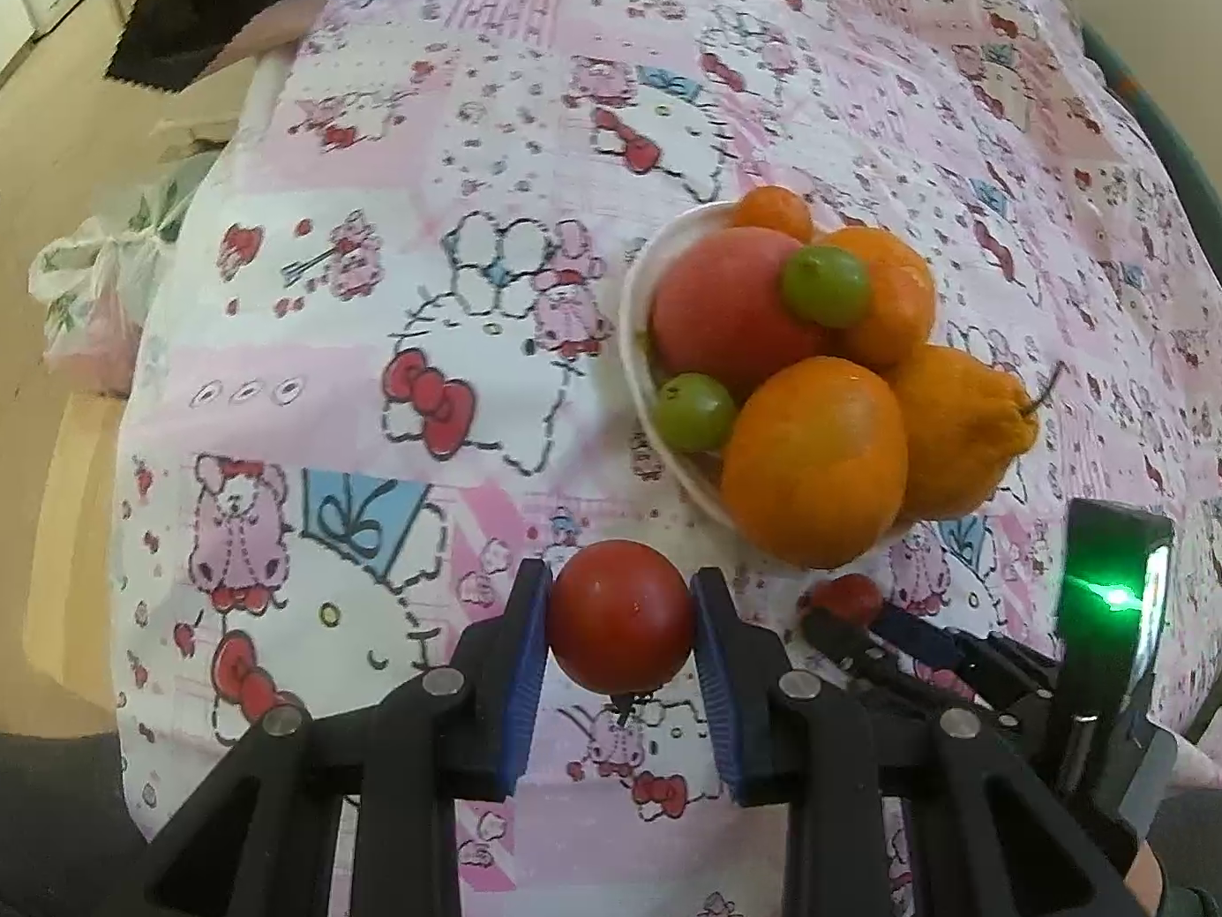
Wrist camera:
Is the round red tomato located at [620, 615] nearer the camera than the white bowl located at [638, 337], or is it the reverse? That would be the round red tomato.
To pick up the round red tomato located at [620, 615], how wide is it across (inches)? About 1.3 inches, judging by the image.
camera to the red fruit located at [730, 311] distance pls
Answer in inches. Somewhere near 8.2 inches.
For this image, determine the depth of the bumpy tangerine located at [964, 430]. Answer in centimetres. Looks like 18.9 centimetres.
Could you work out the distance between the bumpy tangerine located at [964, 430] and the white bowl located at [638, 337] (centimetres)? The distance is about 14.6 centimetres.
